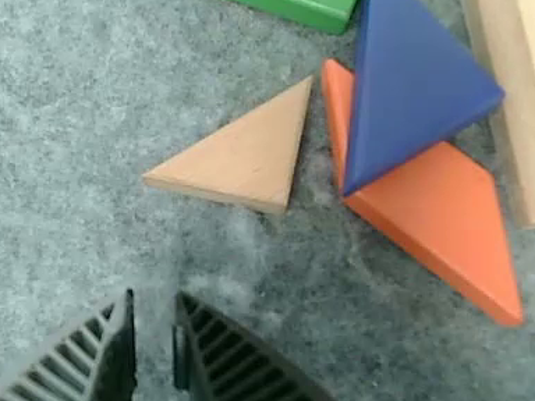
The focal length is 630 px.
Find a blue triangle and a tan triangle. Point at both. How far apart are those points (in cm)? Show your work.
Blue triangle: at (411, 68), depth ≈ 14.7 cm
Tan triangle: at (238, 158), depth ≈ 14.7 cm
Gap across the image ≈ 4.5 cm
Depth gap = 14.7 − 14.7 = 0.0 cm
Total distance = √(gap across the image² + depth gap²) = √(4.5² + 0.0²) = 4.5 cm
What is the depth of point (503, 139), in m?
0.155
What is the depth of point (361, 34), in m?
0.153
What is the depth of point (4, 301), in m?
0.155
